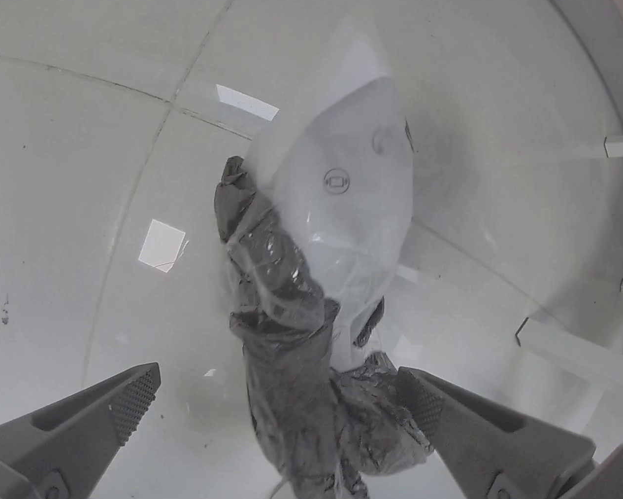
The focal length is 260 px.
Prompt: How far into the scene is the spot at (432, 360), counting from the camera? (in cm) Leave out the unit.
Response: 19.8

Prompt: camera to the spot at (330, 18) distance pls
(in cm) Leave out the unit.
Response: 13.6

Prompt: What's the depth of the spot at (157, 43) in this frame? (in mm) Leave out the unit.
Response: 111

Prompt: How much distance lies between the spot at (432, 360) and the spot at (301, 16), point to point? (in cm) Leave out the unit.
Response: 27.4

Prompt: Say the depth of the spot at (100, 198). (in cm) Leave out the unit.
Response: 11.7

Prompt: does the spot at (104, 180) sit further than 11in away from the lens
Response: No.

